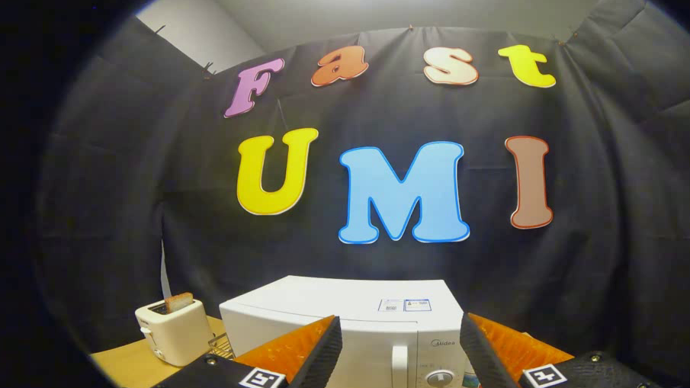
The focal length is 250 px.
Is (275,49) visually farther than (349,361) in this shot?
Yes

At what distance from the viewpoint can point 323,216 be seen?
0.689 meters

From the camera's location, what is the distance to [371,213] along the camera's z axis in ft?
2.132

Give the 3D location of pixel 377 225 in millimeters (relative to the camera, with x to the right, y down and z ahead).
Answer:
(82, 92, 638)

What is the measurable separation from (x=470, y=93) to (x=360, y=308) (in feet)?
2.371

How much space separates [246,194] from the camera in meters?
0.774

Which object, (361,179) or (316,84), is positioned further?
(316,84)

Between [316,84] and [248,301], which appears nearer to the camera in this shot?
[248,301]

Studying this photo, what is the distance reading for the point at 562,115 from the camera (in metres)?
0.529

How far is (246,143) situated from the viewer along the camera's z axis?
2.711 feet

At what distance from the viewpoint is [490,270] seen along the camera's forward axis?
1.702 feet

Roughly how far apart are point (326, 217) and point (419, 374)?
20.08 inches

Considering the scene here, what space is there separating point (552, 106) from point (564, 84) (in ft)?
0.564

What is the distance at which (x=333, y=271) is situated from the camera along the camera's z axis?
0.650 metres

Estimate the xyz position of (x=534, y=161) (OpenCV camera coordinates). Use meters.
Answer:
(0.499, -0.118, 0.531)

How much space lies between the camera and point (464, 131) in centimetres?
61.2

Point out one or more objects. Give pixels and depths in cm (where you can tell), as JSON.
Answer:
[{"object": "vertical handle", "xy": [401, 376], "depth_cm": 23.6}, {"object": "white toaster", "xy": [173, 331]}, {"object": "round dial", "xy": [440, 379], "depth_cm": 22.4}, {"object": "white microwave", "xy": [358, 331], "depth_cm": 26.6}]

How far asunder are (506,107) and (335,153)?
0.536 meters
